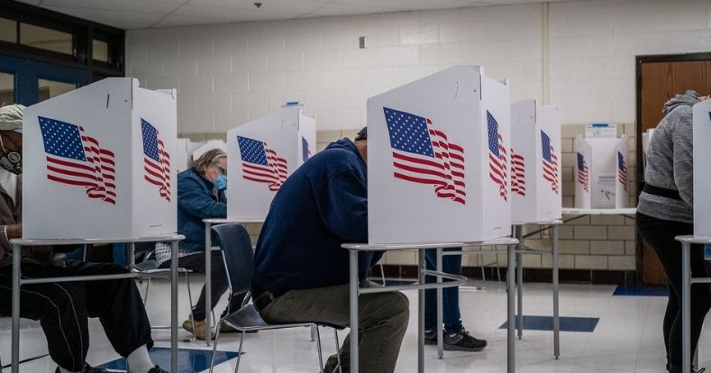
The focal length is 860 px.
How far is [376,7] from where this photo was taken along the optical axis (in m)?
7.49

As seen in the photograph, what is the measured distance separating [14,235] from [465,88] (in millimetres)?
1622

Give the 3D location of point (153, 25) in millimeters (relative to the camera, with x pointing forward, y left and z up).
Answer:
(8138, 1903, 1514)

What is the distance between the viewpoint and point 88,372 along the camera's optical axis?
3273mm

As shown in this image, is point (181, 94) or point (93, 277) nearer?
point (93, 277)

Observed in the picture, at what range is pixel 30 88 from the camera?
717 cm

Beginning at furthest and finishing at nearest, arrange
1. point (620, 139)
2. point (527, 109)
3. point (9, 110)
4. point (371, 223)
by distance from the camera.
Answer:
point (620, 139), point (527, 109), point (9, 110), point (371, 223)

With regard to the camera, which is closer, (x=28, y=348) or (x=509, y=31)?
(x=28, y=348)

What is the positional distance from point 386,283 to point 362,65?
2003 mm

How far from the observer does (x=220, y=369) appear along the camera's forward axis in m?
3.78

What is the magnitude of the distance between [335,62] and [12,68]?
2.75m

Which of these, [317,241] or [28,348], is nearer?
[317,241]

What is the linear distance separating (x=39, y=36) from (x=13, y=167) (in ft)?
15.2

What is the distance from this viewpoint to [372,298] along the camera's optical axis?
2.77 m

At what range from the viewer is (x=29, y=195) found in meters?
2.90

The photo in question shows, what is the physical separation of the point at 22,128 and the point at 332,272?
125 centimetres

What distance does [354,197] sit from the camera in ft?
8.78

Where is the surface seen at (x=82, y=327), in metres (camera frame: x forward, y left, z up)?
(3.11, 1.00, -0.51)

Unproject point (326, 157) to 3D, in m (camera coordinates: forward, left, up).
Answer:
(2.72, 0.09, 0.09)

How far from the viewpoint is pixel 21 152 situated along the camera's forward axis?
122 inches

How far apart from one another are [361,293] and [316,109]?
5303 mm

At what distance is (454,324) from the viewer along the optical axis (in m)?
4.31

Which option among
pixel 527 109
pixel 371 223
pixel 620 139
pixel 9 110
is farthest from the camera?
pixel 620 139
